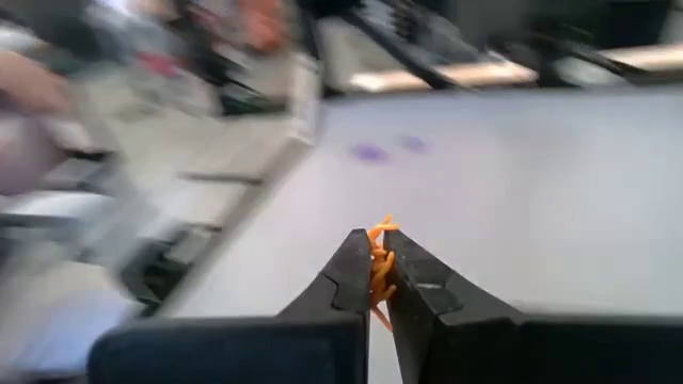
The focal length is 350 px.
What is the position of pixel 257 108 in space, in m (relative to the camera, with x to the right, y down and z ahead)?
(-0.175, -0.174, 0.737)

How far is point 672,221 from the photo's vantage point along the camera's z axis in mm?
289

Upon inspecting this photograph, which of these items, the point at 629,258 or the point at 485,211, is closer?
the point at 629,258

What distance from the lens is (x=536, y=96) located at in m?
0.529

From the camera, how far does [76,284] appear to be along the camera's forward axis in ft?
1.300

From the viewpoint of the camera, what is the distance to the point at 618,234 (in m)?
0.290

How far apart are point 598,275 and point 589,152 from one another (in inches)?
7.40

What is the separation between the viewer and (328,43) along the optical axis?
0.591 metres

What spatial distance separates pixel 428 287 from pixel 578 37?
0.581 metres

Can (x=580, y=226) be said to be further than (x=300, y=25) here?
No

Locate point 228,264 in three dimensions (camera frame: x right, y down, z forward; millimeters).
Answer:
(-118, 79, 369)

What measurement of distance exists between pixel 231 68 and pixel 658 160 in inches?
26.96

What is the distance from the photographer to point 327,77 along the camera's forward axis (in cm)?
61.7

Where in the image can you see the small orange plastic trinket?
(379,268)

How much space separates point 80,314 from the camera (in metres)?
0.353

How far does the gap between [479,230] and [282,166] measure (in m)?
0.302

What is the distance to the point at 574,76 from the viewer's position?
1.677 feet

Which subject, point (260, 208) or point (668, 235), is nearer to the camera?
point (668, 235)
